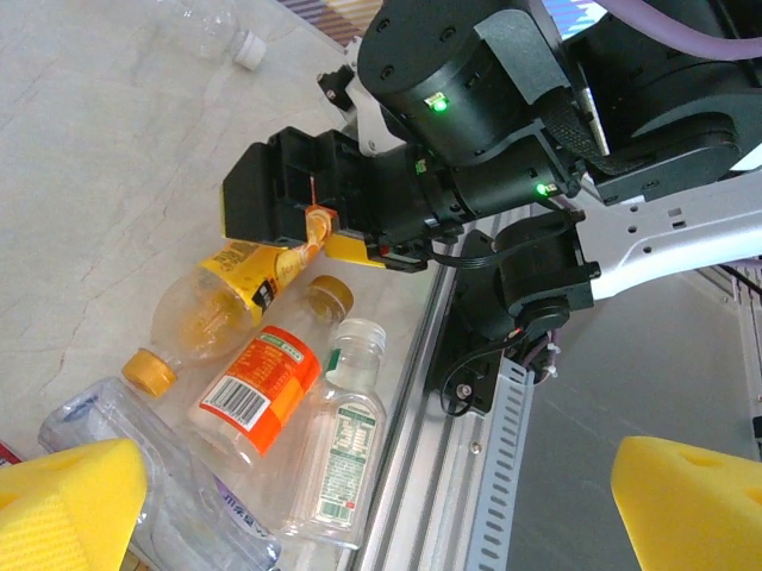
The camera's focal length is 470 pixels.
**Question:** Does the orange-label bottle at [257, 393] span less than 2.5 cm in width?
**Answer:** no

**Question:** Relative to the orange-label bottle at [257, 393], where is the yellow-orange bottle at [212, 308] along the camera's left/right, up/down and forward/back axes? Give it in cm.
**Answer:** left: 3.8 cm; up: 5.3 cm; forward: 2.7 cm

